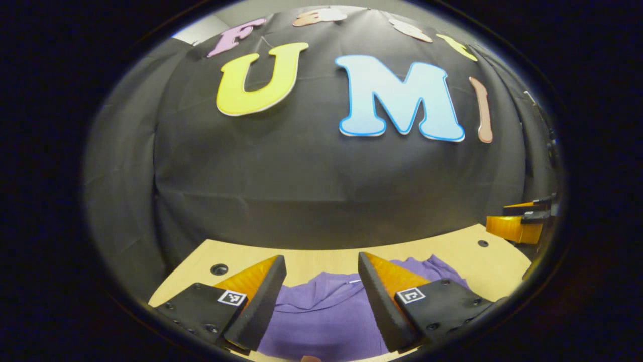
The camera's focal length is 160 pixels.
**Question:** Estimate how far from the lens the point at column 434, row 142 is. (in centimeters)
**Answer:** 36.8 cm

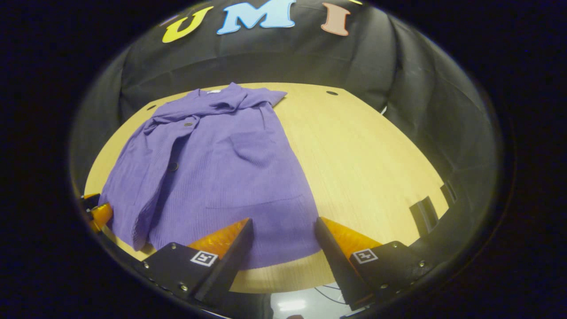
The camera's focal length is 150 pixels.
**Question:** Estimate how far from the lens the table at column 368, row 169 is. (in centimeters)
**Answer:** 21.9 cm

